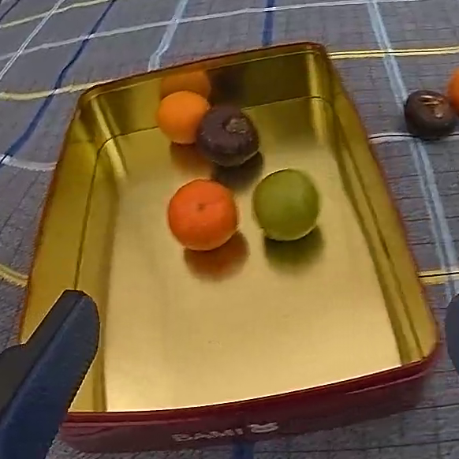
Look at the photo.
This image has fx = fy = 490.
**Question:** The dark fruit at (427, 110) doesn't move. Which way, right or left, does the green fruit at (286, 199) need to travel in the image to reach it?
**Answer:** right

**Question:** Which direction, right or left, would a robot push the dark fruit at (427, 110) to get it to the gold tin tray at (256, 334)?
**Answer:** left

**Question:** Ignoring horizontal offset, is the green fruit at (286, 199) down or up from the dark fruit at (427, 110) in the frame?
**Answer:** down

